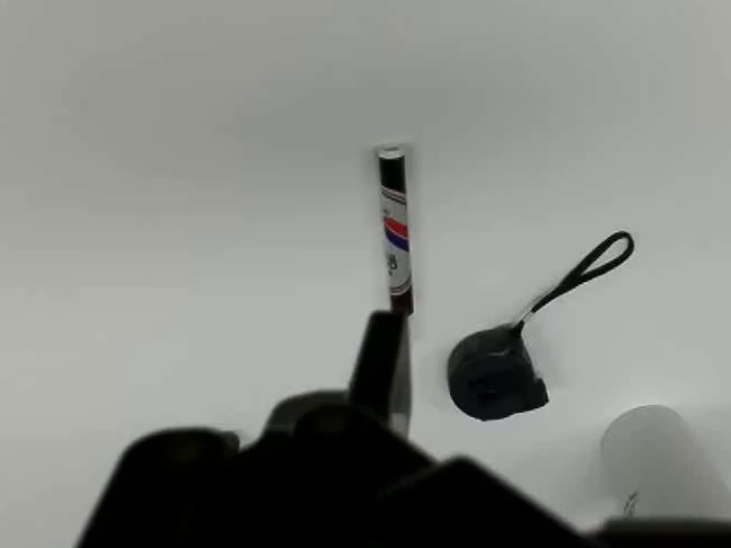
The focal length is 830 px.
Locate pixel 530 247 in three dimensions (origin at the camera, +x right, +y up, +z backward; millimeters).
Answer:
(112, 18, -550)

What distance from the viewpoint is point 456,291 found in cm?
56.5

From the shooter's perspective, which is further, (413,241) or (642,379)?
(642,379)

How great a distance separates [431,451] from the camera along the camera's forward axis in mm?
635

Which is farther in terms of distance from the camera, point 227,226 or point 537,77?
point 227,226

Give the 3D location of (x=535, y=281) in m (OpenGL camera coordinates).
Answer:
(0.117, -0.005, -0.562)

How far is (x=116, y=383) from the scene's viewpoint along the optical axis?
595 mm

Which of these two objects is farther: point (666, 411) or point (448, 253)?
point (666, 411)

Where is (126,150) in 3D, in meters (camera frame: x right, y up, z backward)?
(-0.139, 0.074, -0.512)

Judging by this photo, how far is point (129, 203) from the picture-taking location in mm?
528

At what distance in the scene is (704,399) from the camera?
2.032 feet

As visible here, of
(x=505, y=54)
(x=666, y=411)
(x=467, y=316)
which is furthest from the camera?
(x=666, y=411)

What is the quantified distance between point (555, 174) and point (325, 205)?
0.149 metres

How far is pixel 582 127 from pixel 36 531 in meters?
0.493

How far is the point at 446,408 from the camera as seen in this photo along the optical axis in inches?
24.21

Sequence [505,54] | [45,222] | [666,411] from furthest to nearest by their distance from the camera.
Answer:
[666,411], [45,222], [505,54]

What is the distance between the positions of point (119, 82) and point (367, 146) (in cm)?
14.5

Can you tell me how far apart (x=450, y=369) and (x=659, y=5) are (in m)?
0.277

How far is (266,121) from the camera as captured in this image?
19.83 inches

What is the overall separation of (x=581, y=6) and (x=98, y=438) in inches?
17.28

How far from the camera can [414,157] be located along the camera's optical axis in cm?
51.6

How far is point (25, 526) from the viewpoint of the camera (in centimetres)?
65.5

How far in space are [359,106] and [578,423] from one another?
0.302m
